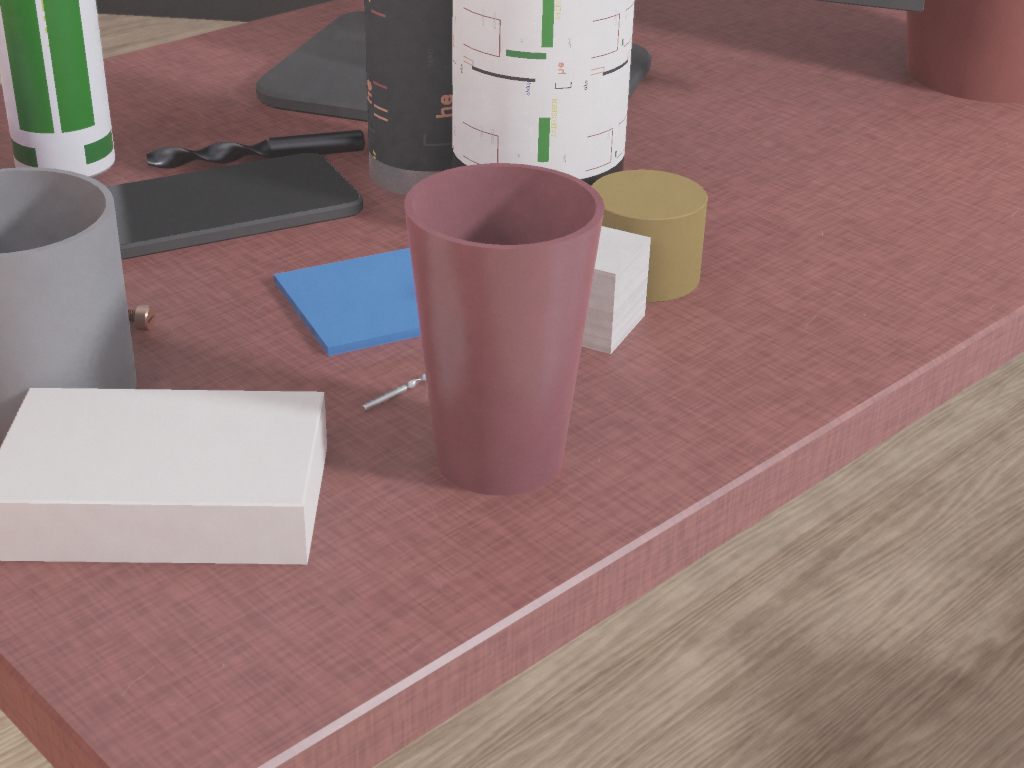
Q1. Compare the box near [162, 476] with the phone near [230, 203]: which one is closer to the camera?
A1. The box

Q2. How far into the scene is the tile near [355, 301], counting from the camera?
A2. ~71.1 cm

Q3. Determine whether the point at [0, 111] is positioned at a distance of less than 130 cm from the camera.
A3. Yes

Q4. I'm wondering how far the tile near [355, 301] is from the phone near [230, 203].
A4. ~12.0 cm

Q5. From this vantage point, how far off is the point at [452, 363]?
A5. ~55.9 cm

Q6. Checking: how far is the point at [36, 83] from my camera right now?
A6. ~78.7 cm

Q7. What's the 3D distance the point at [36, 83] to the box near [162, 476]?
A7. ~32.6 cm

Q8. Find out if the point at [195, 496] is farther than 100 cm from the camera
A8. No

